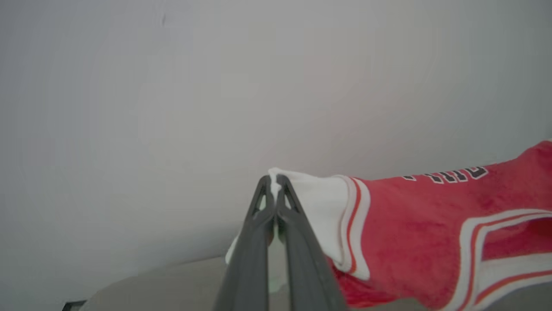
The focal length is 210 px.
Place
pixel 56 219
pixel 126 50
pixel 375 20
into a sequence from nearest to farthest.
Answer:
pixel 126 50 < pixel 375 20 < pixel 56 219

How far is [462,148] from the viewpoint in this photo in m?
0.475

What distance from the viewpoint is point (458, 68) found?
40.3cm

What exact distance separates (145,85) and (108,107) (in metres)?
0.070

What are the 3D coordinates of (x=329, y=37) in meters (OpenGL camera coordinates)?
(0.091, 0.187, -0.348)

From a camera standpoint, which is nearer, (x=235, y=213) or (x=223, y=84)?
(x=223, y=84)

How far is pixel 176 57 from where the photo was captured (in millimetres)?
312

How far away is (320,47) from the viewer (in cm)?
35.2

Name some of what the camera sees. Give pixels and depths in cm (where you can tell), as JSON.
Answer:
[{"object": "garment", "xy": [414, 241]}, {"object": "plain pale wall", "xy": [172, 86], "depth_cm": 32.9}]

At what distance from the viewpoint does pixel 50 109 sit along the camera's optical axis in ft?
1.014

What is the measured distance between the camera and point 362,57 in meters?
0.371

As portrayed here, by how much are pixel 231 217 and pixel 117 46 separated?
1.174ft

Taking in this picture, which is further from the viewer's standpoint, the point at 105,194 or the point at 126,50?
the point at 105,194

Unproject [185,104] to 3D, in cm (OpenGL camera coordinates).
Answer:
(-14.6, 7.4, -34.3)

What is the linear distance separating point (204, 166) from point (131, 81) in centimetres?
17.6

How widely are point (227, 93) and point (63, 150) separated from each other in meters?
0.298

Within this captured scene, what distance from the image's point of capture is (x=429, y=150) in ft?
1.531

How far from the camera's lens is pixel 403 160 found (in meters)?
0.466
